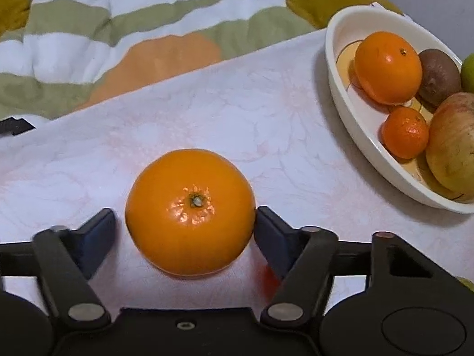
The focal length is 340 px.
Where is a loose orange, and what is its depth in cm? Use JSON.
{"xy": [190, 212], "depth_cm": 13.0}
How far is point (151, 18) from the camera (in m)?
0.532
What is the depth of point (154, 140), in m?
0.199
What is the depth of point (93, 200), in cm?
17.4
